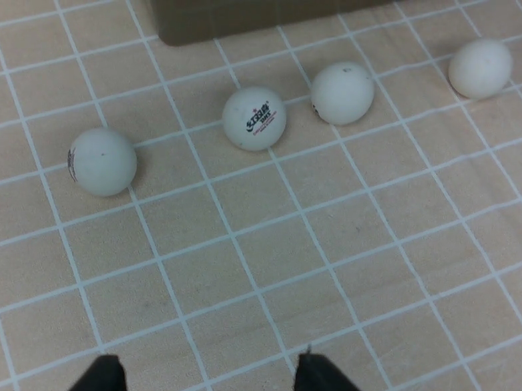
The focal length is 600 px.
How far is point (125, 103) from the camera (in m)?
0.398
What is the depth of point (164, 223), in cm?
36.7
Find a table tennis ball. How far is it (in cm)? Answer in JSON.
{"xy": [103, 157], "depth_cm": 33.8}
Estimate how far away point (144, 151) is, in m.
0.385
